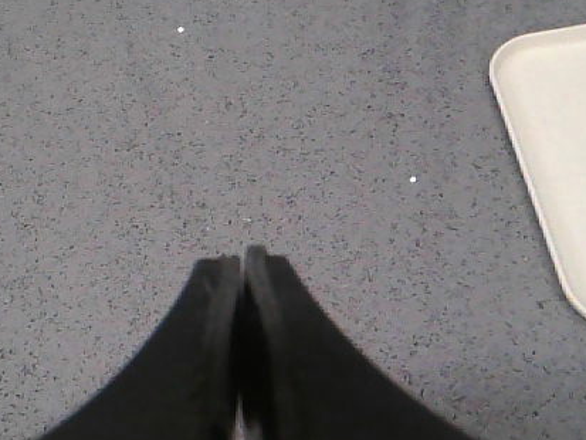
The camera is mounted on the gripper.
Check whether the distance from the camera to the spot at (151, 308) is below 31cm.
no
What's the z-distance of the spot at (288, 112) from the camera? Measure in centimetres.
roughly 51.0cm
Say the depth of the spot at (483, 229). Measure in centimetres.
roughly 44.5cm
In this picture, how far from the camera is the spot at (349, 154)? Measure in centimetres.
roughly 48.6cm
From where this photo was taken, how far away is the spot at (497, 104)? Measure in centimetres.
roughly 48.8cm
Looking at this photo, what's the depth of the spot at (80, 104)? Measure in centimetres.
roughly 54.4cm
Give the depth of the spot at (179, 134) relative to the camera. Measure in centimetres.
roughly 51.5cm
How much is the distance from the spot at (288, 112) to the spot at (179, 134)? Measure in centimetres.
roughly 8.4cm
